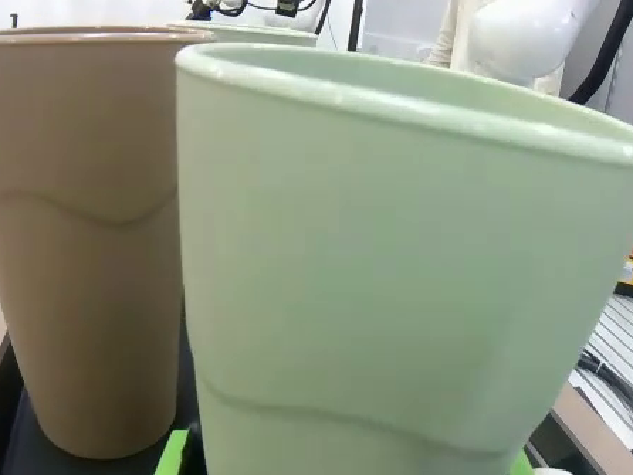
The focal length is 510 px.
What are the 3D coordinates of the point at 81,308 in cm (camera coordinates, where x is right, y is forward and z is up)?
(-7.5, 15.2, -2.2)

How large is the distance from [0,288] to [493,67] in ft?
2.006

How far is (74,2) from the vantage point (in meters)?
2.243

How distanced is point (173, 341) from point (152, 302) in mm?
27

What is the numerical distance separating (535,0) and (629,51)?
9.546ft

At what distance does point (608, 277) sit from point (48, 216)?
13.7 cm

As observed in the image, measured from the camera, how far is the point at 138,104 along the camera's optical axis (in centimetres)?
13.0

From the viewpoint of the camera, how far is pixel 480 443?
0.243 feet

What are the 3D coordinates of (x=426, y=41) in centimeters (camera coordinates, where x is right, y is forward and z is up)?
(47.3, 212.2, 86.6)

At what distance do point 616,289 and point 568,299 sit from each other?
813 millimetres

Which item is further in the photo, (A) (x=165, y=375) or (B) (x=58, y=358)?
(A) (x=165, y=375)

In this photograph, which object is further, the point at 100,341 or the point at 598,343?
the point at 598,343

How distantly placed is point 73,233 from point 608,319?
2.346ft

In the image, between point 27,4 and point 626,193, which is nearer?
point 626,193

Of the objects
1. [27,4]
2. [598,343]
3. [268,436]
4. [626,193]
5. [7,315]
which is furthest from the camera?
[27,4]

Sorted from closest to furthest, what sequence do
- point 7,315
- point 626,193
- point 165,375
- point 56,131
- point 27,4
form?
point 626,193 < point 56,131 < point 7,315 < point 165,375 < point 27,4

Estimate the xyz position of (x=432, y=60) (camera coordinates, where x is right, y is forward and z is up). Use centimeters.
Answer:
(47.3, 202.6, 74.4)

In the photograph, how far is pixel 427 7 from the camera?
6.691ft

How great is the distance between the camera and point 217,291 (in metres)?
0.069

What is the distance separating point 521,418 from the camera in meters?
0.074

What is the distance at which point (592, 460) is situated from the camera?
196 mm

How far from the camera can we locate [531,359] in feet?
0.216

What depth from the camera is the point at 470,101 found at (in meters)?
0.111
